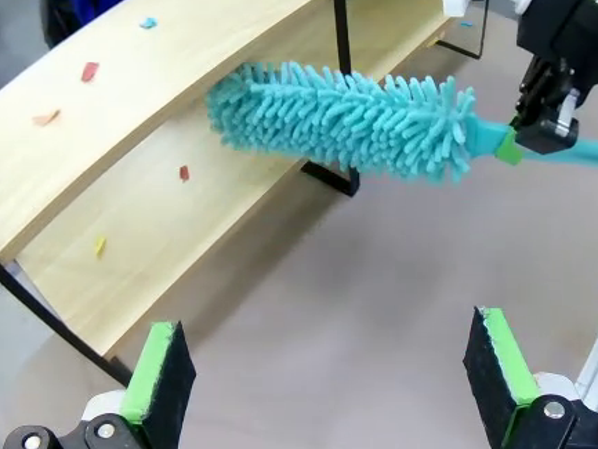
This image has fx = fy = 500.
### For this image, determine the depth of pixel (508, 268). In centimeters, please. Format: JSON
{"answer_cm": 63.0}

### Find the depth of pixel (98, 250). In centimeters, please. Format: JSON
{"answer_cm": 53.3}

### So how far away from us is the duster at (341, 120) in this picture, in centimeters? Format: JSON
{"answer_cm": 43.6}

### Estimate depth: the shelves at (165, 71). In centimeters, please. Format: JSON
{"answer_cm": 40.8}

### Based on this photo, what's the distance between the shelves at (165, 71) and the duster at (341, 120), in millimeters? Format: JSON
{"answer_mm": 161}

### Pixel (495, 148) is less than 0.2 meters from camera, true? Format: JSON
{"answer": false}

